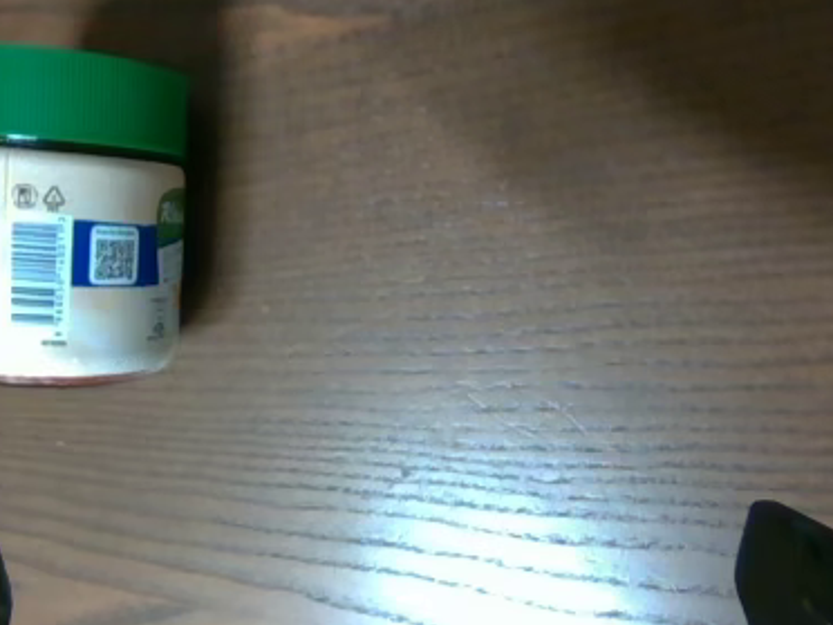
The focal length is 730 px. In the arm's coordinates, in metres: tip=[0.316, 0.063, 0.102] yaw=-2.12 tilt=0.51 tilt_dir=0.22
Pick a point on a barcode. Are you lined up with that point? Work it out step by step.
Barcode: pixel (39, 238)
Going straight down, the gripper lands at: (506, 414)
Gap right in the picture ~ -0.103 m
Gap up in the picture ~ 0.047 m
Picture right, in the arm's axes = (cos(yaw), sin(yaw)) = (cos(-2.12), sin(-2.12)) = (-0.522, -0.853)
Picture up, in the arm's axes = (-sin(yaw), cos(yaw)) = (0.853, -0.522)
Move = gap right * picture right + gap up * picture up = -0.103 * (-0.522, -0.853) + 0.047 * (0.853, -0.522) = (0.094, 0.063) m
Target = tip + move = (0.316, 0.063) + (0.094, 0.063) = (0.410, 0.126) m
Length of the move = sqrt(0.094**2 + 0.063**2) = 0.113 m
Lined up (within 0.02 m)? 0.113 >= 0.02, so no
